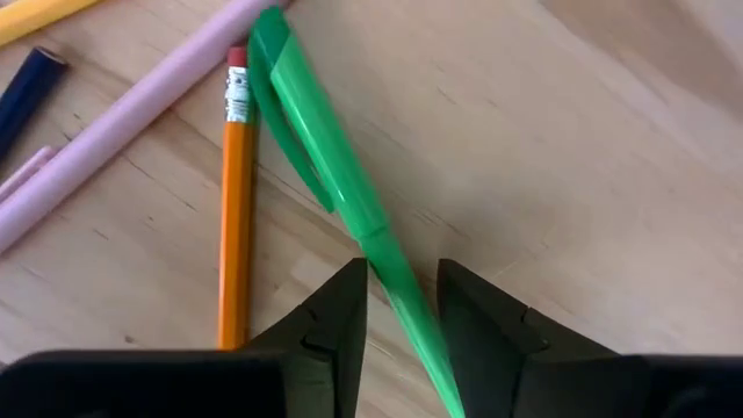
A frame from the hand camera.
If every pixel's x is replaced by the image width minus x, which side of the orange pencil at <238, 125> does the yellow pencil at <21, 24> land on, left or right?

right

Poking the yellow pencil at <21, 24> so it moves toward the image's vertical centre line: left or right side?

left

